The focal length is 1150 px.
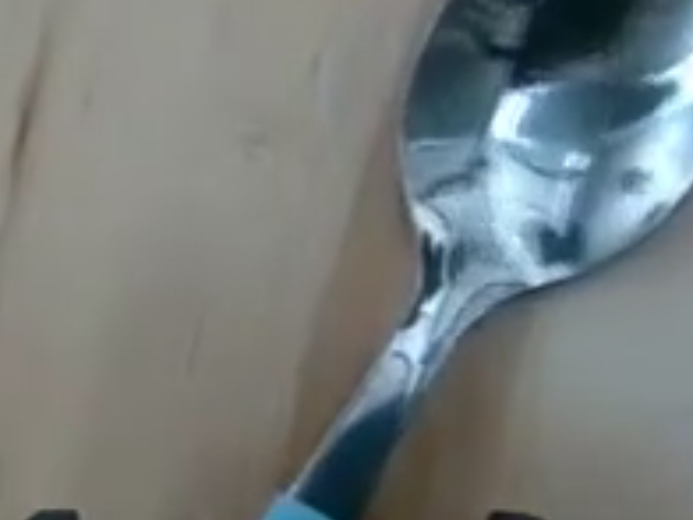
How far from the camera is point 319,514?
103mm

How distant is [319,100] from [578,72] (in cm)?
2.5

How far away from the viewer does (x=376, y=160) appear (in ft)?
0.38

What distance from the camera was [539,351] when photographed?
112 millimetres

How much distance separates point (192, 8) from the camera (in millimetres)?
119

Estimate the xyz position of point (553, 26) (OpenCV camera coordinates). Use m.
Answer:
(0.018, -0.021, 0.108)

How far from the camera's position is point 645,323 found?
0.11 metres

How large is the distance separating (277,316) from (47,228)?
25 millimetres

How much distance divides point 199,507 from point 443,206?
0.04 m

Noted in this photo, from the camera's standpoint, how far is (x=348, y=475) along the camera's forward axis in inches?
4.15

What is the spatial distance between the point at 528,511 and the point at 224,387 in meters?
0.03

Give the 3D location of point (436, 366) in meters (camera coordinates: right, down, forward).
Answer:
(0.008, 0.010, 0.110)

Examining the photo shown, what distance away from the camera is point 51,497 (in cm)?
11.0

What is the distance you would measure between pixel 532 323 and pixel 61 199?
4.8 cm

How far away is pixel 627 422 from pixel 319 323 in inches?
1.19

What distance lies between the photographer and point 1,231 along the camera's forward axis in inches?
4.55

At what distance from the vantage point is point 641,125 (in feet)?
0.35

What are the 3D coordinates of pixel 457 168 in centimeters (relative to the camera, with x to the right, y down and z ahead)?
(1.0, -0.8, 10.9)
